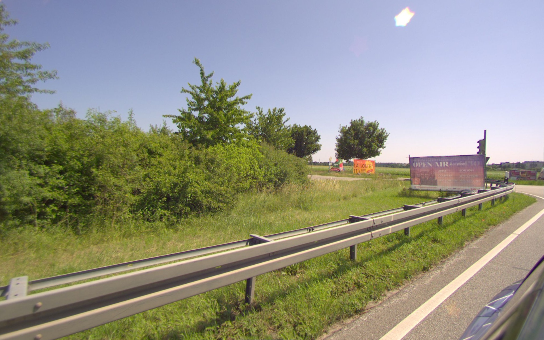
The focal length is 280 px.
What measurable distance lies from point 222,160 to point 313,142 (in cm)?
7126

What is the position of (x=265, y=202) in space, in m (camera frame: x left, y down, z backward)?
(0.09, 1.15, -9.31)

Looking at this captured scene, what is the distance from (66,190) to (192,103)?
295 inches

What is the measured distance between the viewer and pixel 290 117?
75.2ft

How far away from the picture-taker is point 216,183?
8388mm

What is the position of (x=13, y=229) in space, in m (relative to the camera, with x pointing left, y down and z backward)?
(4.72, 1.12, -5.20)

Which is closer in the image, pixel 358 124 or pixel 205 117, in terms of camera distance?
pixel 205 117

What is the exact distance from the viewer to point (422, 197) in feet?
47.4

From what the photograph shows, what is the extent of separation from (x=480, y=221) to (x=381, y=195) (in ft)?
28.3

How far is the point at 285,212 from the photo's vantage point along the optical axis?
9.55 metres

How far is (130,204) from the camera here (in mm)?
6860

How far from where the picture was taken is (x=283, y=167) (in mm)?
15409

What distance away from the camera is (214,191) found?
820cm

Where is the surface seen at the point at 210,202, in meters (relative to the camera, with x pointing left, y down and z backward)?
(1.62, 0.97, -7.84)

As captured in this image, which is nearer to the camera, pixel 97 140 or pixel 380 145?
pixel 97 140

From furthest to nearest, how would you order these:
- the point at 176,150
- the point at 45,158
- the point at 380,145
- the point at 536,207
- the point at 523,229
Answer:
the point at 380,145
the point at 536,207
the point at 176,150
the point at 523,229
the point at 45,158

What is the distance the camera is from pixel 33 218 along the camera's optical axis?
6.38m

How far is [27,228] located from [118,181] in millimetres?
1933

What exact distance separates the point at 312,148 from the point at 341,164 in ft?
79.8

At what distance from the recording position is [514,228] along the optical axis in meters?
6.93

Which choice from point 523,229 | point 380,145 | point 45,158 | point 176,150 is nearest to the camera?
point 45,158

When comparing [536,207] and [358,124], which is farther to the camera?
[358,124]

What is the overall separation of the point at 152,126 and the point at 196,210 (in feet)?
20.7
